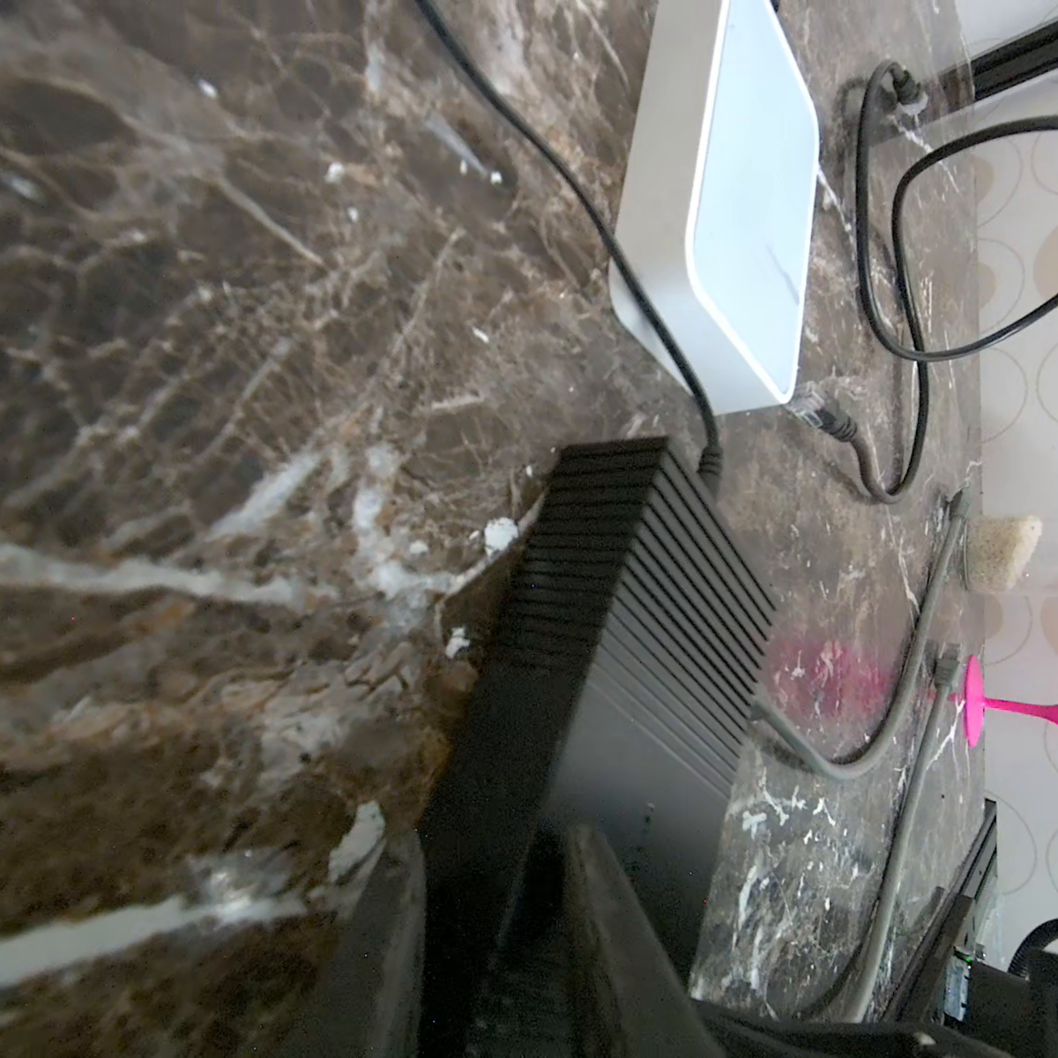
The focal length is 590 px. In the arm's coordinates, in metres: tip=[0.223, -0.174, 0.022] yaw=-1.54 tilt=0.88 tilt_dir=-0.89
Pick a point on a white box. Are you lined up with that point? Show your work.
White box: pixel (733, 210)
Going straight down, the gripper lands at: (483, 871)
Error right in the image ≈ 0.082 m
Error up in the image ≈ 0.128 m
Image right, in the arm's axes = (cos(yaw), sin(yaw)) = (cos(-1.54), sin(-1.54)) = (0.031, -1.000)
Image up, in the arm's axes = (-sin(yaw), cos(yaw)) = (1.000, 0.031)
Move = error right × image right + error up × image up = 0.082 × (0.031, -1.000) + 0.128 × (1.000, 0.031) = (0.131, -0.078) m
Goal = tip + move = (0.223, -0.174) + (0.131, -0.078) = (0.354, -0.252) m
Length of the move = √(0.131² + (-0.078)²) = 0.152 m
Lined up (within 0.02 m)? 0.152 ≥ 0.02, so no
